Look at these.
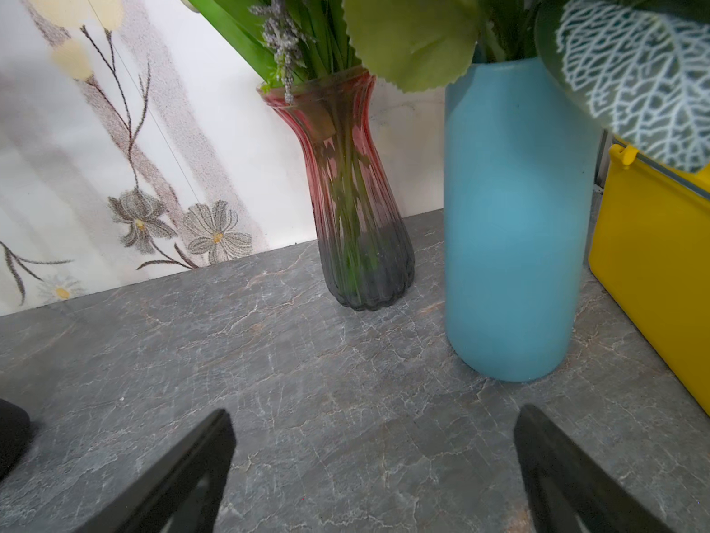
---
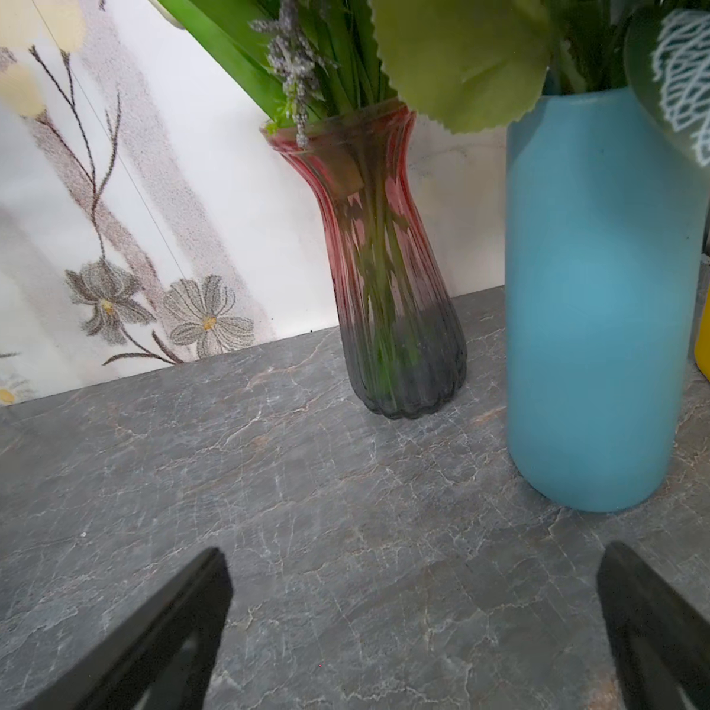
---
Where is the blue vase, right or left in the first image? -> right
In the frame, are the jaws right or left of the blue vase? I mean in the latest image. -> left
